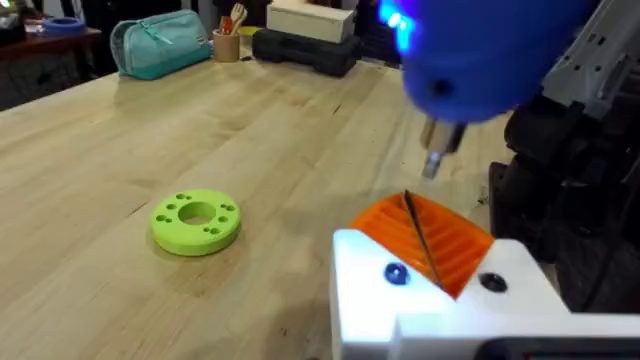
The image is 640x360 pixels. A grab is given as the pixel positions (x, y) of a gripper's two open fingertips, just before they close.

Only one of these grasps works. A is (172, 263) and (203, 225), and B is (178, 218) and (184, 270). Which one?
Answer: A

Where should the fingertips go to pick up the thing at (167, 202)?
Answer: [[155, 262], [198, 222]]

